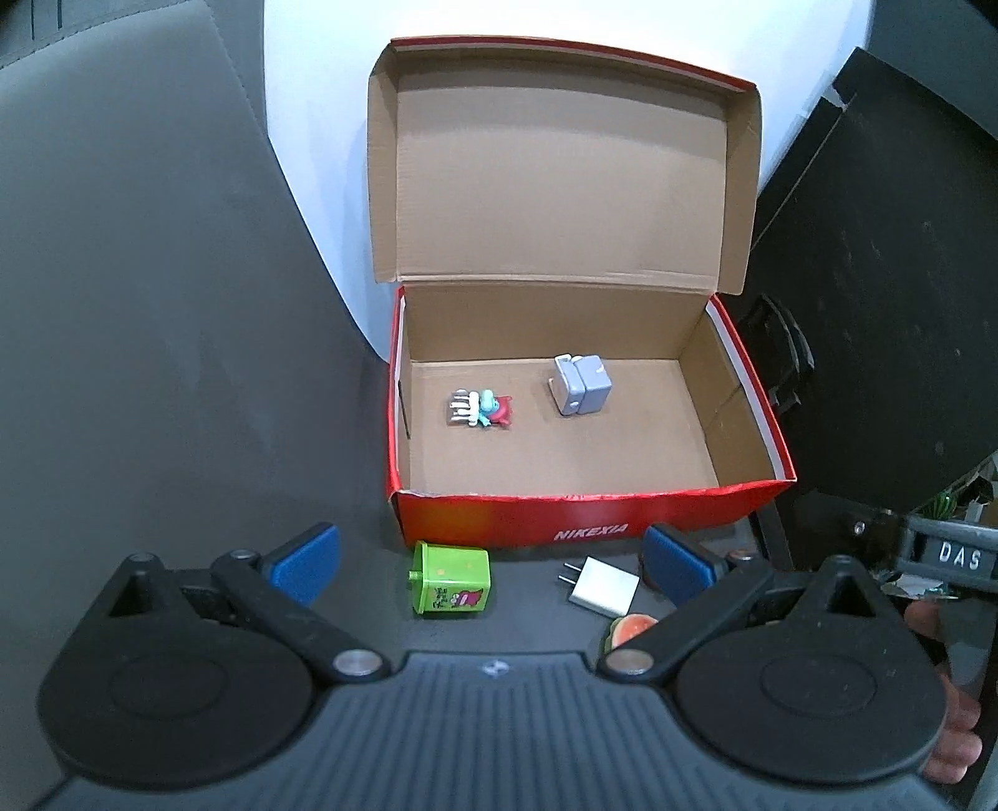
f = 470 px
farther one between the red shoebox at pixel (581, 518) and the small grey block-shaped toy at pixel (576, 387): The small grey block-shaped toy
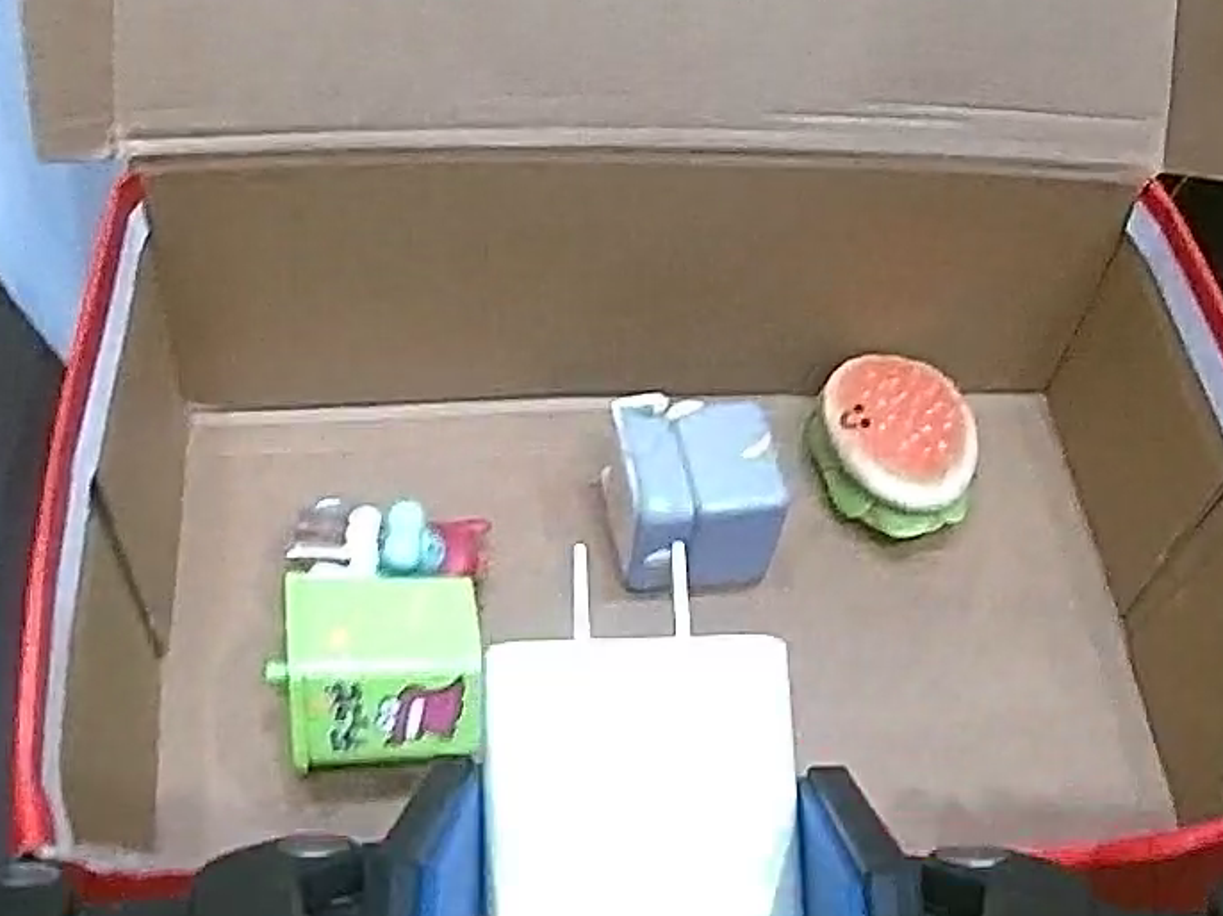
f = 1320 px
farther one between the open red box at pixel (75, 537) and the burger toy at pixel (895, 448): The burger toy
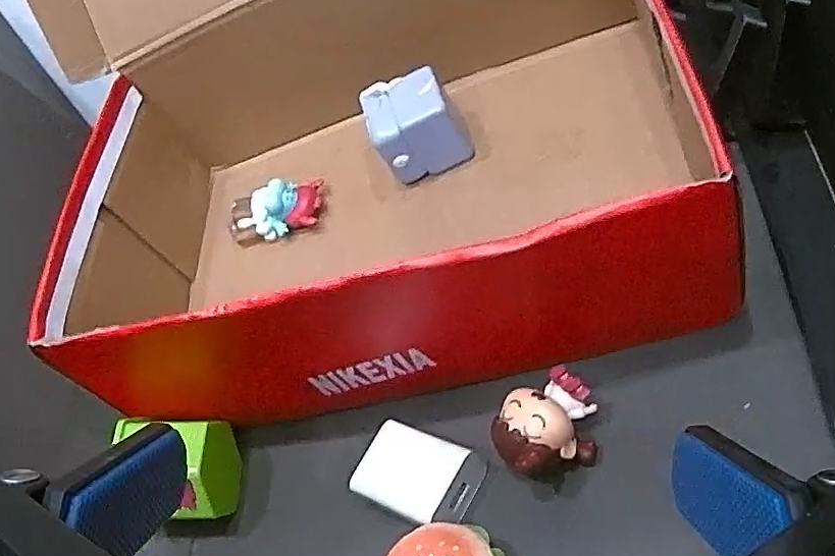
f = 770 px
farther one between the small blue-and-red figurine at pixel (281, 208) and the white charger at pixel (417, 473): The small blue-and-red figurine
